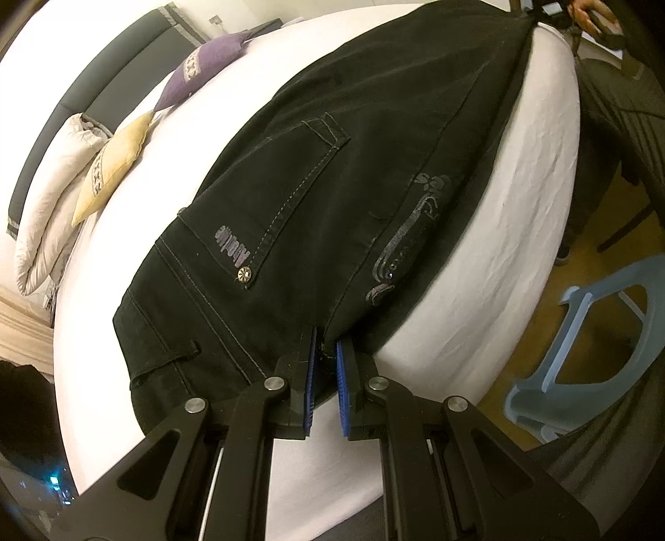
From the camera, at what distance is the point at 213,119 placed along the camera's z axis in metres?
0.427

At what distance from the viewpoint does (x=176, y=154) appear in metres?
0.442

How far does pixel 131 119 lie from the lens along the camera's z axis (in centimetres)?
91.3

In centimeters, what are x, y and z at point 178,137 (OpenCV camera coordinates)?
(-36.9, -32.7, 49.1)

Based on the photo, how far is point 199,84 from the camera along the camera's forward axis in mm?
654

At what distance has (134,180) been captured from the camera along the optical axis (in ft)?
1.796

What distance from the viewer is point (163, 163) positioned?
1.513 ft

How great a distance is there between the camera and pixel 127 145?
59.5cm

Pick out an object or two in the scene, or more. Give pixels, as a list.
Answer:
- white bed [519,217]
- legs [504,38]
- light blue plastic chair [589,345]

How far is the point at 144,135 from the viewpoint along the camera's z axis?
0.663 m
